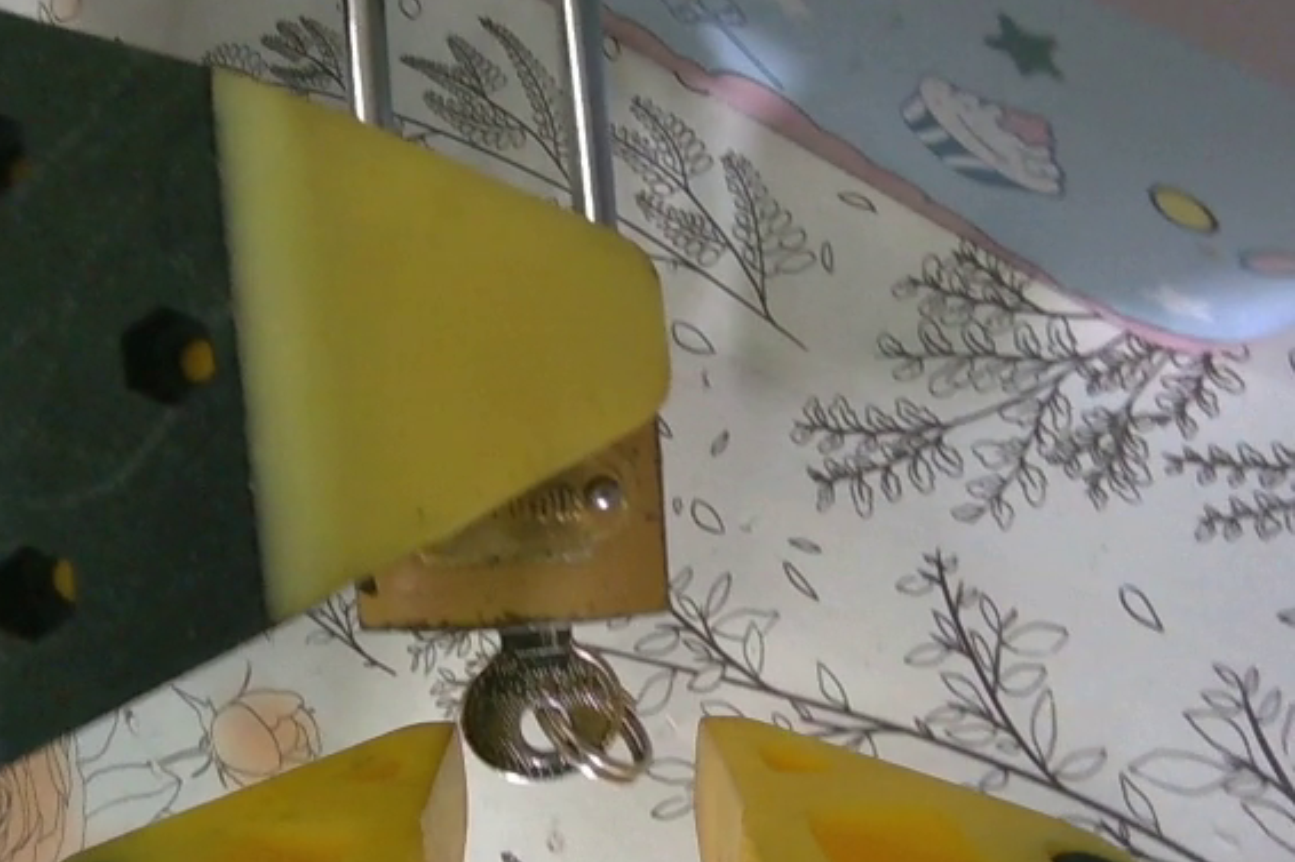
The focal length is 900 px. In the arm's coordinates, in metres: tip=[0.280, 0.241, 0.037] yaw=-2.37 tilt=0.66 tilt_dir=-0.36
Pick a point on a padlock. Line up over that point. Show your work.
Padlock: pixel (559, 545)
Spot straight below the gripper: (580, 764)
Gap right in the image ≈ 0.003 m
Gap up in the image ≈ 0.023 m
Image right, in the arm's axes = (cos(yaw), sin(yaw)) = (cos(-2.37), sin(-2.37)) = (-0.717, -0.697)
Image up, in the arm's axes = (-sin(yaw), cos(yaw)) = (0.697, -0.717)
Move = gap right × image right + gap up × image up = 0.003 × (-0.717, -0.697) + 0.023 × (0.697, -0.717) = (0.014, -0.019) m
Target = tip + move = (0.280, 0.241) + (0.014, -0.019) = (0.294, 0.222) m
Distance to move = √(0.014² + (-0.019)²) = 0.024 m
Lined up already (within 0.02 m)? 0.024 ≥ 0.02, so no
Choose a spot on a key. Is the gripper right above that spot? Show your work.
Key: pixel (550, 709)
Spot straight below the gripper: (580, 764)
Gap right in the image ≈ 0.000 m
Gap up in the image ≈ 0.007 m
Image right, in the arm's axes = (cos(yaw), sin(yaw)) = (cos(-2.37), sin(-2.37)) = (-0.717, -0.697)
Image up, in the arm's axes = (-sin(yaw), cos(yaw)) = (0.697, -0.717)
Move = gap right × image right + gap up × image up = 0.000 × (-0.717, -0.697) + 0.007 × (0.697, -0.717) = (0.005, -0.005) m
Target = tip + move = (0.280, 0.241) + (0.005, -0.005) = (0.285, 0.236) m
Distance to move = √(0.005² + (-0.005)²) = 0.007 m
Lined up (within 0.02 m)? 0.007 < 0.02, so yes
